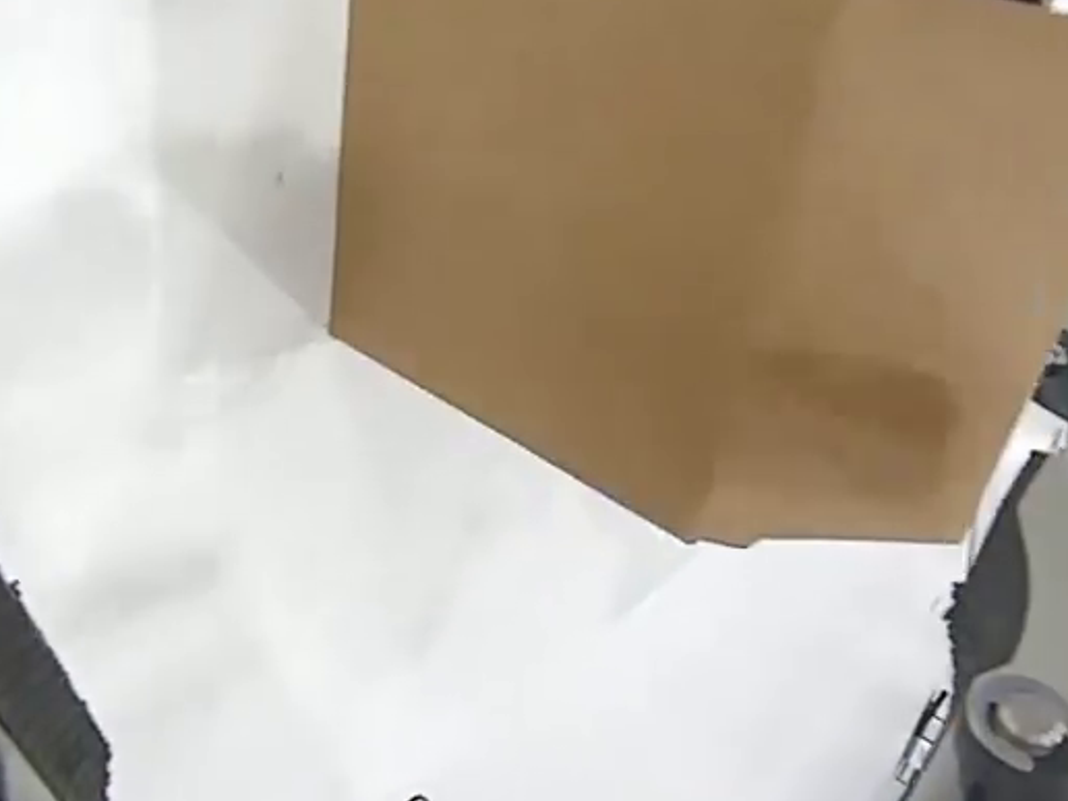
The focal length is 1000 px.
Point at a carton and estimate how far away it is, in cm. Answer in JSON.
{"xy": [665, 234], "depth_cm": 12.6}
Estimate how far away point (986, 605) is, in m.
0.107
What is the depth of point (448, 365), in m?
0.158
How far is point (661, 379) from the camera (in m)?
0.133
